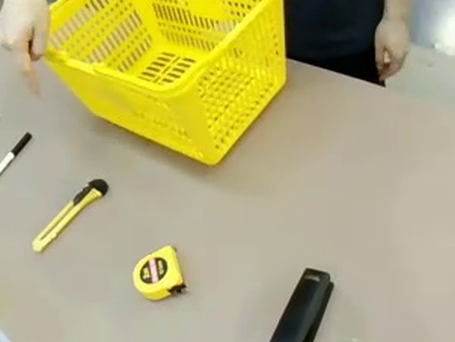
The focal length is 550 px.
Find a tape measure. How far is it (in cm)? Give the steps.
Location: (157, 276)
Edge pixels: (135, 286), (180, 266)
Apparent span = √((180 − 135)² + (286 − 266)²) = 49 px
True span ≈ 6.1 cm
Depth = focal length × true span ÷ apparent span = 550 × 6.1 ÷ 49 = 68.5 cm
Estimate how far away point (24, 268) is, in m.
0.773
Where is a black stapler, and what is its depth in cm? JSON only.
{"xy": [291, 341], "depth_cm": 53.9}
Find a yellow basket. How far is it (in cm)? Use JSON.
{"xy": [167, 39], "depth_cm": 94.8}
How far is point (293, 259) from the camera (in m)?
0.637
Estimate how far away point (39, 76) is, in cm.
107.4
